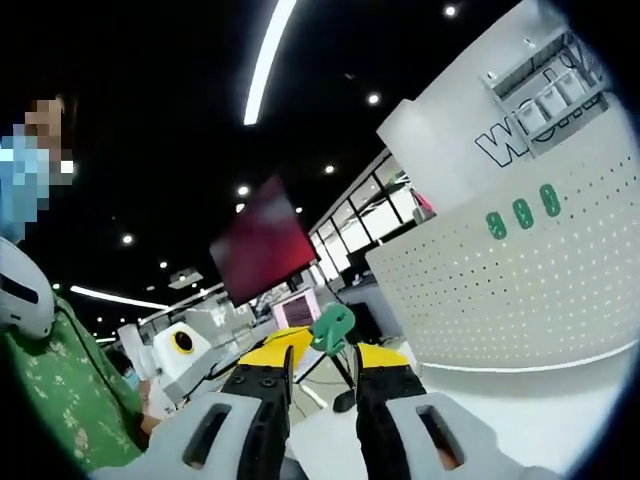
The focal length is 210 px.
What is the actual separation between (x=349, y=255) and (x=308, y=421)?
271.5cm

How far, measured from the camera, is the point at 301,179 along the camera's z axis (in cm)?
381.6

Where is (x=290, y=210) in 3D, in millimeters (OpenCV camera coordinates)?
(-111, -125, 698)

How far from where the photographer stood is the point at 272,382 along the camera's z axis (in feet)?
0.225

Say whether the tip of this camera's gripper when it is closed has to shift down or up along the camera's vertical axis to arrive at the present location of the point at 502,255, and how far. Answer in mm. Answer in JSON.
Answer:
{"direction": "up", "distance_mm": 43}

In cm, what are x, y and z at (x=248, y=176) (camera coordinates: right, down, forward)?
(-115.6, -109.8, 298.9)

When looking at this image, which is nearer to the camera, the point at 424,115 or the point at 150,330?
the point at 424,115

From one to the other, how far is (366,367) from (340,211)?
17.473 ft

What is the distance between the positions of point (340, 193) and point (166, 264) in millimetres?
4406

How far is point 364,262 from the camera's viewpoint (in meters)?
3.059

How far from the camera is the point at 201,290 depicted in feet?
17.882

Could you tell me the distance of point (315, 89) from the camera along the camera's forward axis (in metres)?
2.040

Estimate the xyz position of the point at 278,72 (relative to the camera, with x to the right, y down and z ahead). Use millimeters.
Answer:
(-473, -1840, 1615)

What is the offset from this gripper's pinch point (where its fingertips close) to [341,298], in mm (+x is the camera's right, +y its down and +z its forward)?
(246, 674, 2845)

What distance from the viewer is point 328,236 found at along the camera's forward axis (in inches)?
239.29

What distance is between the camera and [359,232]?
4.997 m

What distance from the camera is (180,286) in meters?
4.539

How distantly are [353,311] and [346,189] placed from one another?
312.9 centimetres

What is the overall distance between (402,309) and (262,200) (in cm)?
60.3

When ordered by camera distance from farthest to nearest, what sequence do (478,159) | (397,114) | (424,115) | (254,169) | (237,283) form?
(254,169) > (397,114) > (424,115) > (478,159) > (237,283)

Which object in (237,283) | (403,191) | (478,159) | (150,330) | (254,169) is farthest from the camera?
(150,330)

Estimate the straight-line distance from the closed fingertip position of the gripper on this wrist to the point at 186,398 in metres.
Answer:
0.168

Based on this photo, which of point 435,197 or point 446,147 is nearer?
point 446,147

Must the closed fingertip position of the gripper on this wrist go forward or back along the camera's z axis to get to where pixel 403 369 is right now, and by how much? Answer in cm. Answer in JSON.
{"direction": "back", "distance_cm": 5.1}

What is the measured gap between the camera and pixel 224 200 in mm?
3187

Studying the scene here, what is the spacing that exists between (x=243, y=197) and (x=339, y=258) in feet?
11.120

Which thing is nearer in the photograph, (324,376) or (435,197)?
(324,376)
